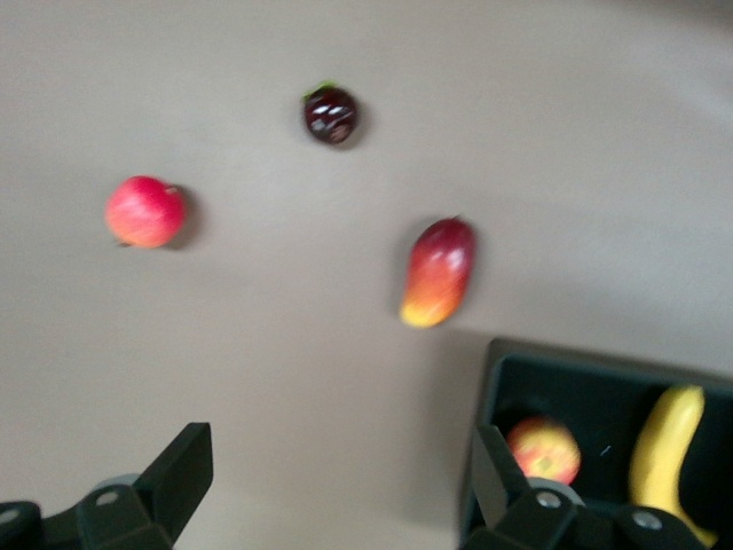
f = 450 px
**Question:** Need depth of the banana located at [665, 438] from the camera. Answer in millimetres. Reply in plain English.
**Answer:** I'd say 455 millimetres.

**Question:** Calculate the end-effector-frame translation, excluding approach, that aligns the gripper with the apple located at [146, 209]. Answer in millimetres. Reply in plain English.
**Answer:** The move is 230 millimetres left and 110 millimetres up.

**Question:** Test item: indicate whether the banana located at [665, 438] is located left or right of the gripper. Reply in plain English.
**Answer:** I'm going with right.

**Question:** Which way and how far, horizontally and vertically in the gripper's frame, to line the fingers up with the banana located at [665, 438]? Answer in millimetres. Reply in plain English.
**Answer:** In the gripper's frame, pointing the fingers straight at the banana located at [665, 438] calls for a shift of 316 millimetres right and 127 millimetres down.

